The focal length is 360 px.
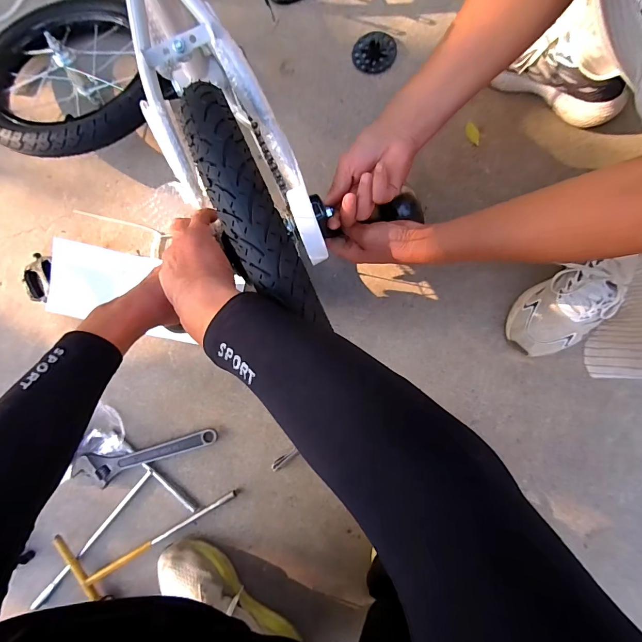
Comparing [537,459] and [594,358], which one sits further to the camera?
[537,459]

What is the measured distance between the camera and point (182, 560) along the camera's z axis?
544mm

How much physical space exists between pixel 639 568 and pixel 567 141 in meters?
0.689

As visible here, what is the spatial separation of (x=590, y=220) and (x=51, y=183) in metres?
0.821

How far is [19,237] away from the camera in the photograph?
0.647m

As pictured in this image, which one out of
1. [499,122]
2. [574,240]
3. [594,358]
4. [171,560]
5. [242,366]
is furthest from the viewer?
[499,122]

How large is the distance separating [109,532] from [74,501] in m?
0.078

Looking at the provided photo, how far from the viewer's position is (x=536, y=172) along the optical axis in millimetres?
605

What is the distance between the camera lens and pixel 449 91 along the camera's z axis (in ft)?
1.249

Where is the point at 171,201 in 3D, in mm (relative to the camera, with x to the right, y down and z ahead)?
(-160, -127, 381)

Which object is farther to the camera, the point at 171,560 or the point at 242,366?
the point at 171,560

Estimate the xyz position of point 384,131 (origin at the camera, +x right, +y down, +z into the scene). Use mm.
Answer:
(70, -211, 398)

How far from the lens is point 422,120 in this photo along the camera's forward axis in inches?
15.40

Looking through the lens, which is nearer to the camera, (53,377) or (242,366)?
(242,366)

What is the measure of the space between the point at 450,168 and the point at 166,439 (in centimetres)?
66.1

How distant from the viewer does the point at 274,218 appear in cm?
28.4

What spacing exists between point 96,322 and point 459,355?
0.508 m

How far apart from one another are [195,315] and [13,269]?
0.572 metres

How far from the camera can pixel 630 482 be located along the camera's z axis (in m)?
0.563

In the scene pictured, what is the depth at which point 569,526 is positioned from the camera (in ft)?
1.825

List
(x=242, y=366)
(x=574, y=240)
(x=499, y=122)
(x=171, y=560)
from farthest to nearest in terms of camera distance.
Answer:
(x=499, y=122)
(x=171, y=560)
(x=574, y=240)
(x=242, y=366)

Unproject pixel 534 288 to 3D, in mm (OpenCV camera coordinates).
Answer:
(335, -51, 560)

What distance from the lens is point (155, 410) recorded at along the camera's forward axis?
609 millimetres
